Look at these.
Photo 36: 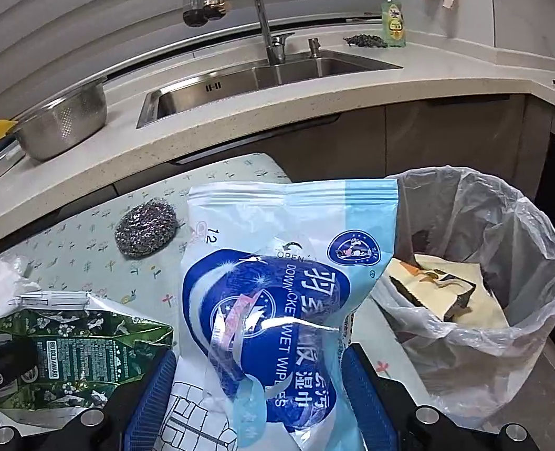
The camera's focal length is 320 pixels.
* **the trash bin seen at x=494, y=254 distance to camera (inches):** 15.0
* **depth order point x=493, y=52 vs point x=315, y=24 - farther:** point x=315, y=24
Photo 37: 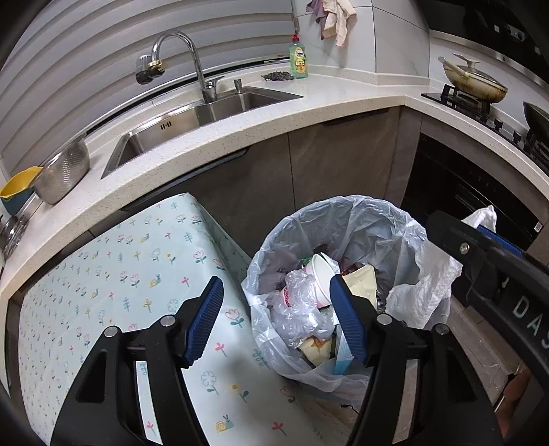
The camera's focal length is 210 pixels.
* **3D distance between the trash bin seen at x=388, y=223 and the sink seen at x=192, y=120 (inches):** 31.0
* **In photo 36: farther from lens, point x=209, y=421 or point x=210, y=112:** point x=210, y=112
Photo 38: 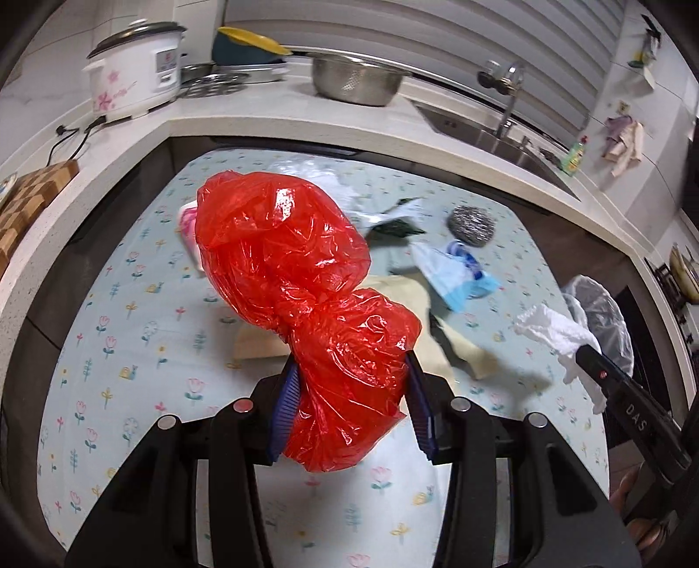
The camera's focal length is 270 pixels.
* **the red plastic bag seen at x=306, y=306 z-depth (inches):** 4.1
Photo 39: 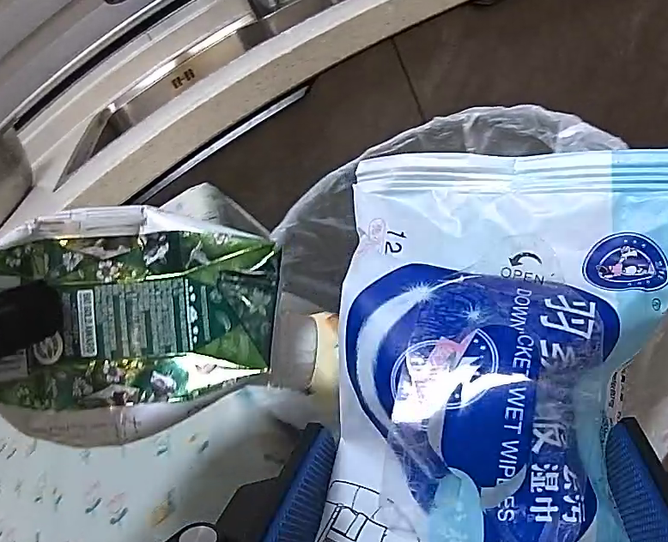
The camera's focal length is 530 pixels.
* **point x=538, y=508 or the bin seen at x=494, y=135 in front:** point x=538, y=508
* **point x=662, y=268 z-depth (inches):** 3.9
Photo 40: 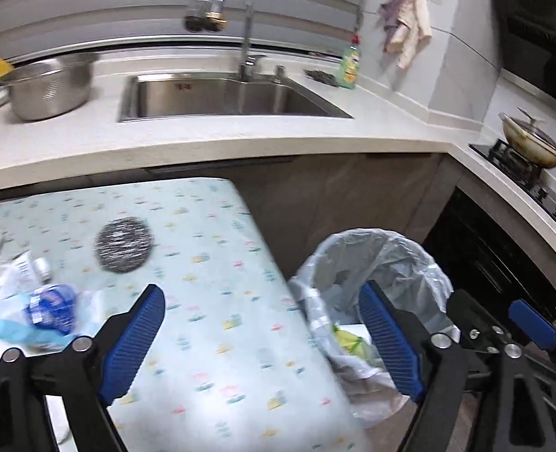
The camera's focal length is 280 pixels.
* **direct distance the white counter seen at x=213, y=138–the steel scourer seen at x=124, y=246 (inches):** 9.9
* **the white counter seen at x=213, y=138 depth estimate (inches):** 18.1
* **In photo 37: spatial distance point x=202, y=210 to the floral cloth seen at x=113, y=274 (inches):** 7.9
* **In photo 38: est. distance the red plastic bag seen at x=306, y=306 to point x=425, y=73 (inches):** 42.8
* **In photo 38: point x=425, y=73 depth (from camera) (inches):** 30.1
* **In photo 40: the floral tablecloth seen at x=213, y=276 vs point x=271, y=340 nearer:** point x=271, y=340
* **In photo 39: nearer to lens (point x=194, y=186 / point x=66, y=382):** point x=66, y=382
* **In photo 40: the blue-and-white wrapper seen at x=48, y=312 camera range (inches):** 7.4
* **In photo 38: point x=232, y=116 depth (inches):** 15.2
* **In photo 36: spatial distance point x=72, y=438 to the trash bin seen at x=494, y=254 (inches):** 19.0
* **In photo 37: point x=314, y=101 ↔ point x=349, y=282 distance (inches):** 17.3
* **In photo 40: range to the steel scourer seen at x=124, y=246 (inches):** 11.6
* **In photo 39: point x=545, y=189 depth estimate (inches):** 4.6
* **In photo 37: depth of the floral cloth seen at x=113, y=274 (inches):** 10.1
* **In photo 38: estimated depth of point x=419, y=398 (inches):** 3.2
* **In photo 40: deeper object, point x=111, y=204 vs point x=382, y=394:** point x=111, y=204
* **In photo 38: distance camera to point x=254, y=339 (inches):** 7.9
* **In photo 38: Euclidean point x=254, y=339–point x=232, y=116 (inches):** 16.4
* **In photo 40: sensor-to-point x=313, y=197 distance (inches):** 27.0
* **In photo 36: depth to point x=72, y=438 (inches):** 2.1
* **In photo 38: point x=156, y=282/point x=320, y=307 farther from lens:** point x=156, y=282
